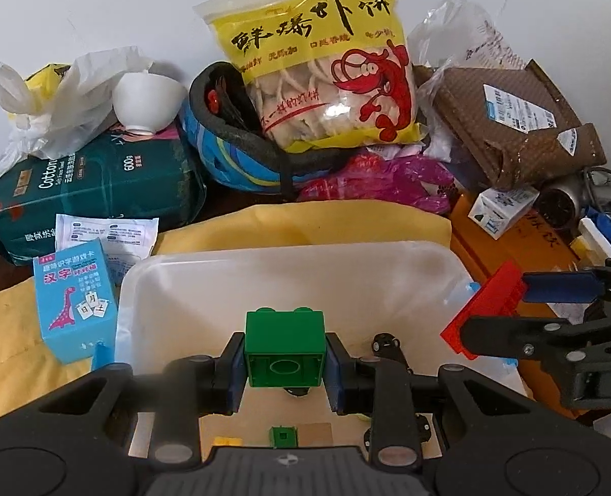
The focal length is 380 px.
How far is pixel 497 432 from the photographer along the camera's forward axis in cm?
6.1

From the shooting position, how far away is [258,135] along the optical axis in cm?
43.5

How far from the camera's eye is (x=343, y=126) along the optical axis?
46.6 cm

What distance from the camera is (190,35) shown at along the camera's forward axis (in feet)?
1.532

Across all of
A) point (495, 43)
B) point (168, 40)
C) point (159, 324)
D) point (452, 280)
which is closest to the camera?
point (159, 324)

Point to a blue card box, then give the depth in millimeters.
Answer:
(76, 302), 306 millimeters

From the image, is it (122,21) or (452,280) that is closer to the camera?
(452,280)

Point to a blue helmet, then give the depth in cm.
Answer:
(234, 150), 43.5 cm

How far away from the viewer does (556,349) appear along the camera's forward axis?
0.399 ft

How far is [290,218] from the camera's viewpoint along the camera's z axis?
449 millimetres

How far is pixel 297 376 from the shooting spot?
13.6cm

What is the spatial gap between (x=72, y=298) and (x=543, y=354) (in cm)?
36.5

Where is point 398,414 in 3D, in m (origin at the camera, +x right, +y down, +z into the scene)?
(0.020, 0.035, 0.074)

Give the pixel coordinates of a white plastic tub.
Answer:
(285, 262)

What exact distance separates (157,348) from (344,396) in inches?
8.64

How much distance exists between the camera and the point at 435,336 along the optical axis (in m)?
0.337

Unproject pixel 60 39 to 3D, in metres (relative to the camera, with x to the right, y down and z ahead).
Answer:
(-0.335, -0.295, 0.386)

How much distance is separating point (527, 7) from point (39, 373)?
93.2 cm

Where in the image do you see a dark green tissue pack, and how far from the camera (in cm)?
(102, 191), 38.8 cm

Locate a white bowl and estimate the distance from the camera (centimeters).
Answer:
[148, 104], 41.8 centimeters

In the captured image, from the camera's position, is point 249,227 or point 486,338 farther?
point 249,227

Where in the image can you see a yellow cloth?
(310, 221)

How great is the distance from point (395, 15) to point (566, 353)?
1.586 ft
